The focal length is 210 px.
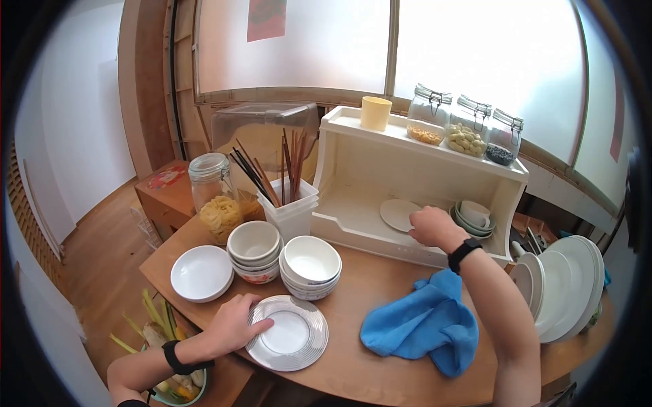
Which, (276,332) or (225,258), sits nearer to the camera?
(276,332)

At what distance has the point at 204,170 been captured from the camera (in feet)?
1.290

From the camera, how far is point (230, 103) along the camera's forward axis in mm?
716

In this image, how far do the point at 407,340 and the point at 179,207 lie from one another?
91.2cm

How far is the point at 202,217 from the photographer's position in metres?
0.441

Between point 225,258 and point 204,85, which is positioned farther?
point 204,85

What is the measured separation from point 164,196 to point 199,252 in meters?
0.632

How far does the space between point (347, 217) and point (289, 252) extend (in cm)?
20.0

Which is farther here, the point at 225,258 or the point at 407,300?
the point at 225,258

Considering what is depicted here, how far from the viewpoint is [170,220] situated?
81.5 cm

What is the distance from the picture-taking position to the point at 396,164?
0.612 meters

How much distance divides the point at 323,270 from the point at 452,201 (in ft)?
1.637

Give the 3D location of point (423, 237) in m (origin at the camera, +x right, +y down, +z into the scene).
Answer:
(0.189, 0.070, 0.360)

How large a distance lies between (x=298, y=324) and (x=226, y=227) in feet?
0.902

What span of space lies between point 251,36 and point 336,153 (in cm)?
57.5

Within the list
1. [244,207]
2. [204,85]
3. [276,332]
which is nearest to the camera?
[276,332]

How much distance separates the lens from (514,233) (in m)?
0.499

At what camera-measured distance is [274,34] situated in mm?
547

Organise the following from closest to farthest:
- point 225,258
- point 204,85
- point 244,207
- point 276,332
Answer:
1. point 276,332
2. point 225,258
3. point 244,207
4. point 204,85

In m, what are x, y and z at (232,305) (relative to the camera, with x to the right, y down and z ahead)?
(-0.153, 0.176, 0.294)

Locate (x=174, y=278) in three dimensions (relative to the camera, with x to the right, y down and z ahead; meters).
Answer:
(-0.309, 0.160, 0.330)

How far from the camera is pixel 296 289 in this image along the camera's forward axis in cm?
33.7

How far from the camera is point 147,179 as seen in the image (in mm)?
885
